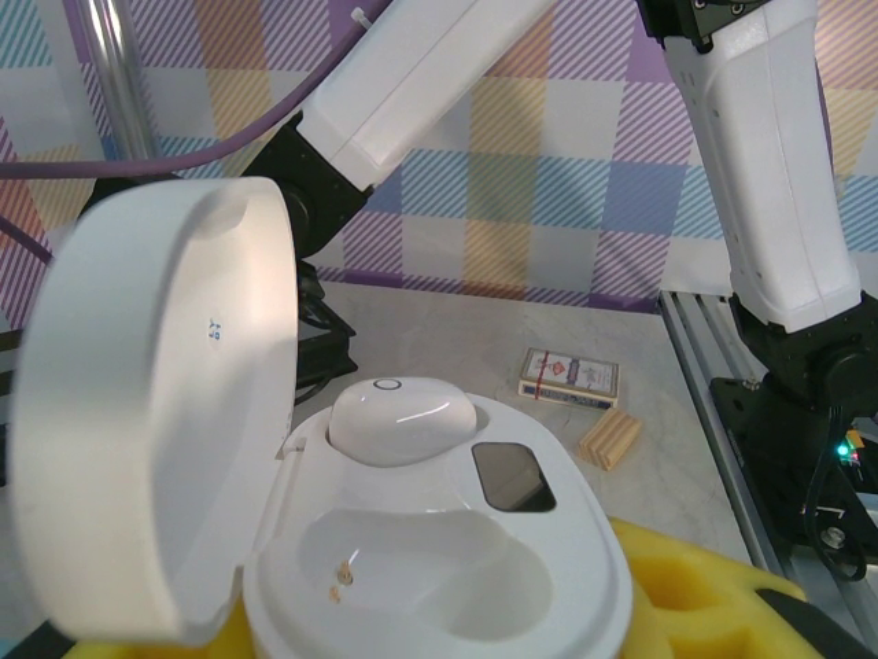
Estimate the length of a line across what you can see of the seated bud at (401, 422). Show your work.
Real size ≈ 2.2 cm
Endpoints: (328, 422), (476, 422)
Size in the image = 476 − 328 = 148 px
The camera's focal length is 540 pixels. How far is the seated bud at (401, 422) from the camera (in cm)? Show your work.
Depth = focal length × real size / size in the image = 540 × 2.2 / 148 = 8.0 cm
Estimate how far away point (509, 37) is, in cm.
26.1
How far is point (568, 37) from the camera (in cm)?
60.3
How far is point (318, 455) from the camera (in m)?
0.074
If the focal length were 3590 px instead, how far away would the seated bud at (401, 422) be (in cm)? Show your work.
Depth = focal length × real size / size in the image = 3590 × 2.2 / 148 = 53.4 cm
